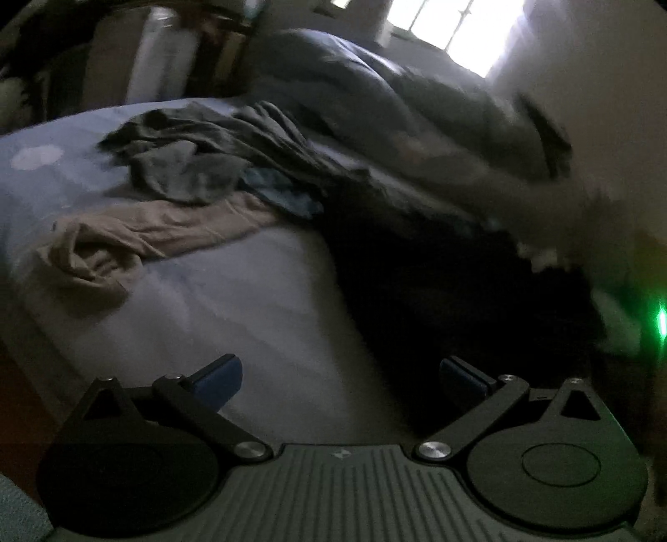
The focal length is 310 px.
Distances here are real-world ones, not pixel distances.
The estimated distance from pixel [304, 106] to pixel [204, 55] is five hundred ninety-eight millimetres.
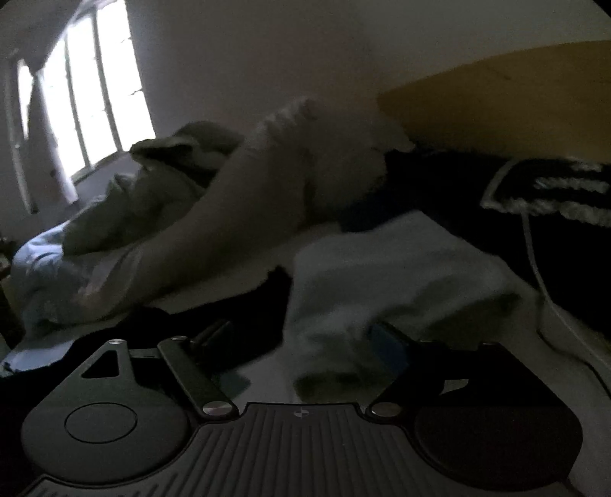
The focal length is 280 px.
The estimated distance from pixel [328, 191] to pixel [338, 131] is one hundred seventy-six millimetres.
